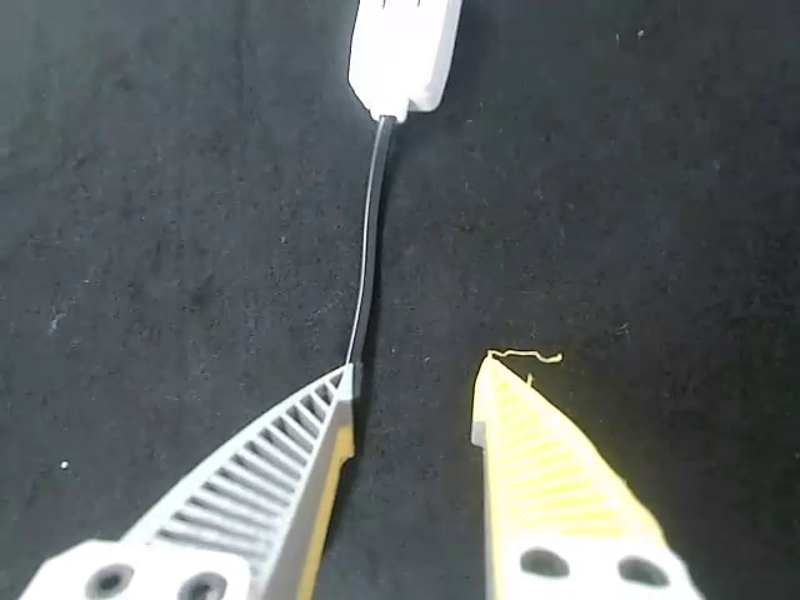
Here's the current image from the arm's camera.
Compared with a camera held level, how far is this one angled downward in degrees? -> 68
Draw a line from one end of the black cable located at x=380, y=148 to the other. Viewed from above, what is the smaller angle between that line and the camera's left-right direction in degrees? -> 81
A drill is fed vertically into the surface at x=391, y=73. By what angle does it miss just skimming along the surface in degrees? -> 69
